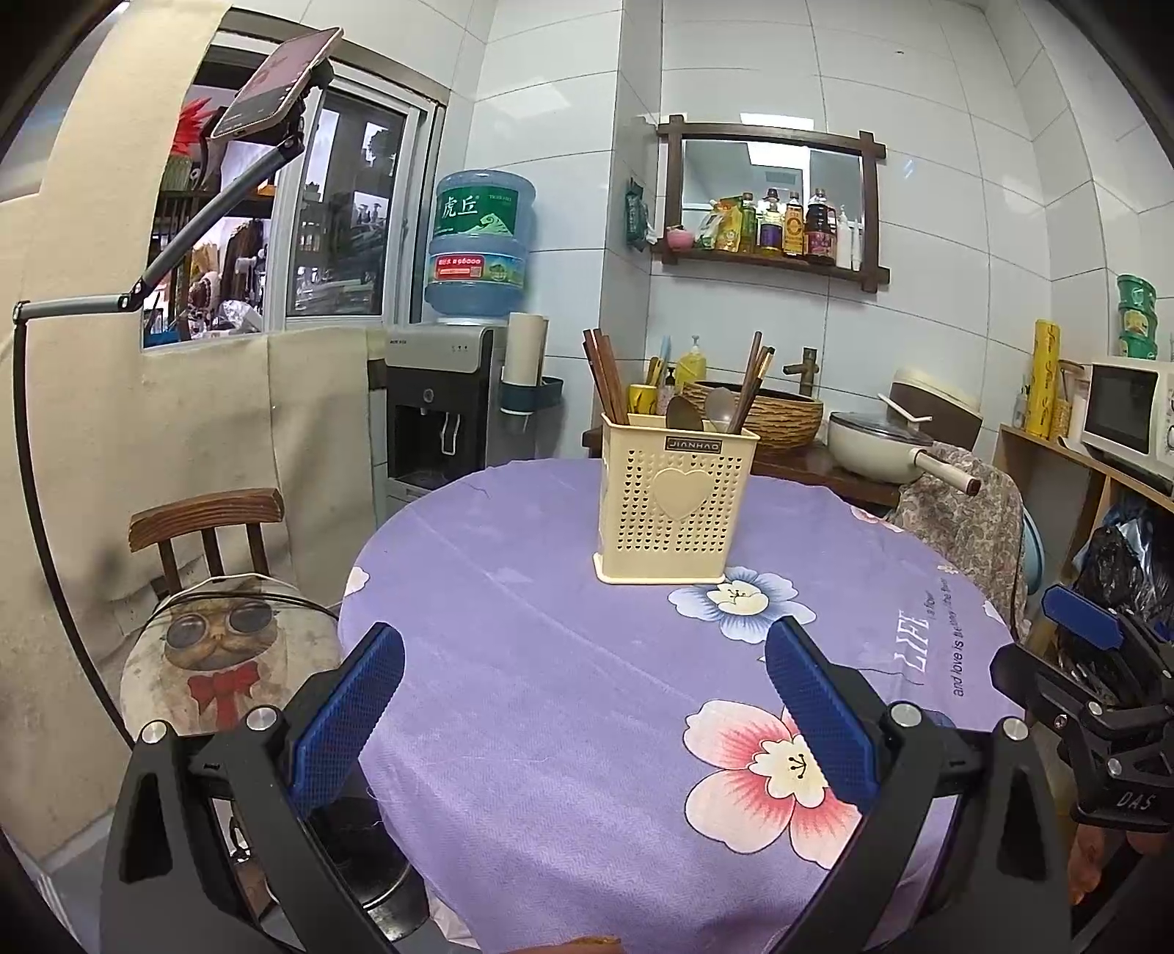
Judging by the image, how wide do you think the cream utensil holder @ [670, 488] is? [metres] approximately 0.135 m
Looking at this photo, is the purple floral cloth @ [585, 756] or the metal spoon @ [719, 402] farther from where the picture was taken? the metal spoon
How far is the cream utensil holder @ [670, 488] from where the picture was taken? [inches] approximately 15.7 in
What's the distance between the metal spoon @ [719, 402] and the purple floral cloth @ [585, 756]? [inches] approximately 13.9 in
